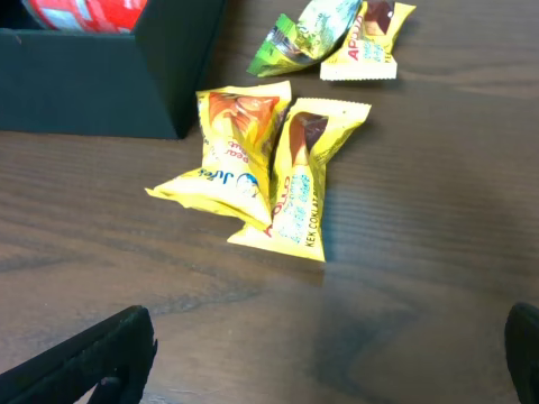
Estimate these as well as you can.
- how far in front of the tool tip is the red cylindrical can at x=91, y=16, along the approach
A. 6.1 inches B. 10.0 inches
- A.
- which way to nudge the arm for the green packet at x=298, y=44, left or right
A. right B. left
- B.
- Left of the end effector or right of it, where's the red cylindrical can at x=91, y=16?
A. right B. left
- B.
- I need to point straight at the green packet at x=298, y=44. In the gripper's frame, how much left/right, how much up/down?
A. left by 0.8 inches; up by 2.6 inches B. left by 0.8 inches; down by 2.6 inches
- A.
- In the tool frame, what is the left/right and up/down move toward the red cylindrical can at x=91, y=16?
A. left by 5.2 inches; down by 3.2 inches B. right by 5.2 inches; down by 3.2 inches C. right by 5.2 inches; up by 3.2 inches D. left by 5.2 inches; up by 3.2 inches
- D.
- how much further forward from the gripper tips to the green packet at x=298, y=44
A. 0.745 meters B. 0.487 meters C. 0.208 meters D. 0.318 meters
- C.
